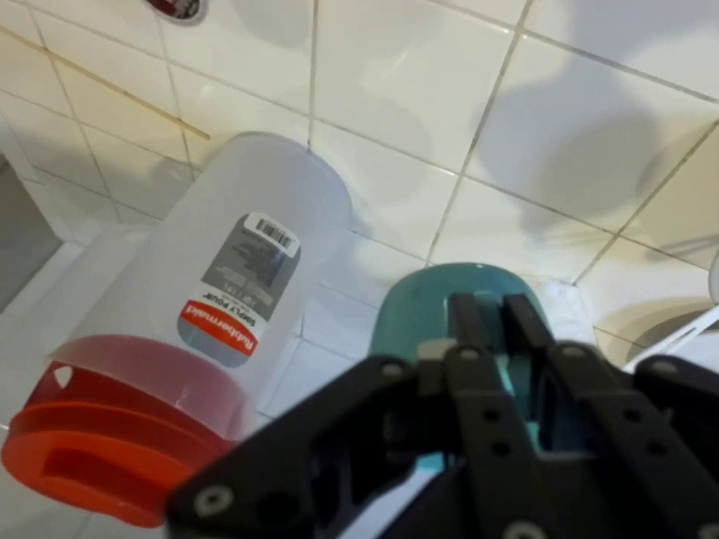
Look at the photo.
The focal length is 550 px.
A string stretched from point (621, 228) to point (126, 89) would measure 38 cm.
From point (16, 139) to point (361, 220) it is 37 cm.
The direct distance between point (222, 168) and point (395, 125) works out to 13 cm.
